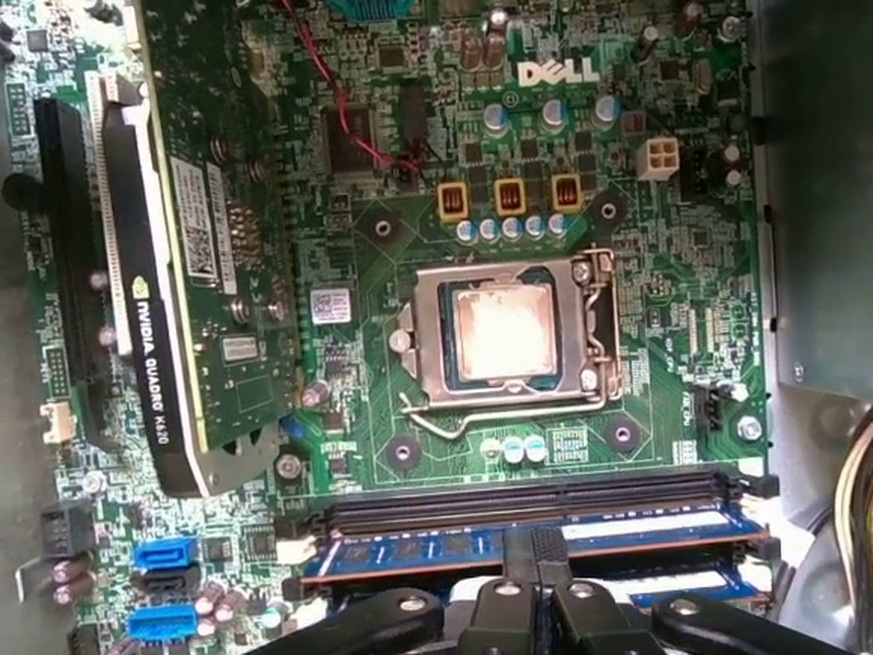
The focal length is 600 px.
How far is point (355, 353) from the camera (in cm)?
20.0
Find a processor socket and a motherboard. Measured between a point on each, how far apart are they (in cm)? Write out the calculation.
Processor socket: pixel (490, 334), depth: about 19.5 cm
Motherboard: pixel (438, 251), depth: about 19.8 cm
Gap across the image: about 3.3 cm
Depth gap = 19.8 - 19.5 = 0.3 cm
Distance = sqrt(gap across the image^2 + depth gap^2) = sqrt(3.3^2 + 0.3^2) = 3.3 cm
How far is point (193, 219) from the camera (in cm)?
13.3
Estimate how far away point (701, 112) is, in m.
0.20
